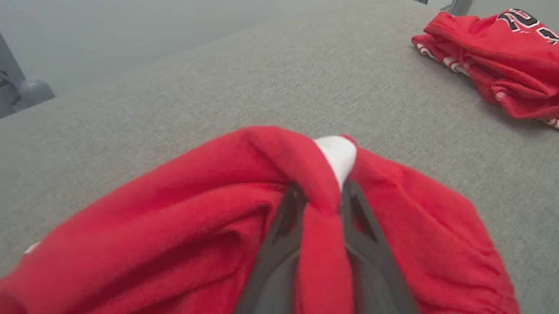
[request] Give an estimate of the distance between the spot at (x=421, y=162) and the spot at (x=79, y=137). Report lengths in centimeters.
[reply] 27.3 cm
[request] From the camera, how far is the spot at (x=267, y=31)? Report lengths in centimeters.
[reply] 45.0 cm
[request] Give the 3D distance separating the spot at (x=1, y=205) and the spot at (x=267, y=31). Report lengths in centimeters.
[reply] 32.6 cm
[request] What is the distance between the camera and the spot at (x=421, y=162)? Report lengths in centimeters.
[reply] 27.9 cm
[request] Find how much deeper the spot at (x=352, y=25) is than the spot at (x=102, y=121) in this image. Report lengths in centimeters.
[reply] 17.5 cm
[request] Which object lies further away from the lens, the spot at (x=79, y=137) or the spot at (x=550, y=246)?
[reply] the spot at (x=79, y=137)
